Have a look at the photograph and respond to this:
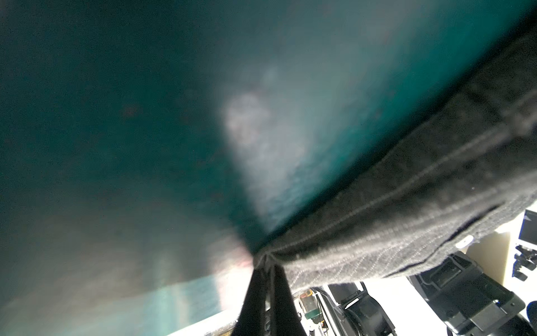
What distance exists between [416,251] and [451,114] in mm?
114

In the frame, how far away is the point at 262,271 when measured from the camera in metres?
0.085

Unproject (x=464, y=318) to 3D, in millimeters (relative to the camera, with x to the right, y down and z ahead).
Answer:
(210, 152, 199)

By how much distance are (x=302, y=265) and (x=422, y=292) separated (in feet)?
0.817

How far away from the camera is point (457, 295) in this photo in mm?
210

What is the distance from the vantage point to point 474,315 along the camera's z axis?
0.194 meters

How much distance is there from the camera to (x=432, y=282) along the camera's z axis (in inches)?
8.72

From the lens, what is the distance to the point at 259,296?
71 millimetres

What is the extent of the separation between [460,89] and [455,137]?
1.1cm

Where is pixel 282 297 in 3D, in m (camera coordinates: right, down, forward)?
(0.006, 0.046, 0.070)

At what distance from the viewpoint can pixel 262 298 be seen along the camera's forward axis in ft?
0.232

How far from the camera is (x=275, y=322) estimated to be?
0.061 meters

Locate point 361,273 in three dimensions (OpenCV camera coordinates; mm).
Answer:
(64, 68, 126)

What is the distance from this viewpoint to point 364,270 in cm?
12.3

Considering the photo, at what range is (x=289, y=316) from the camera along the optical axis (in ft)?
0.204
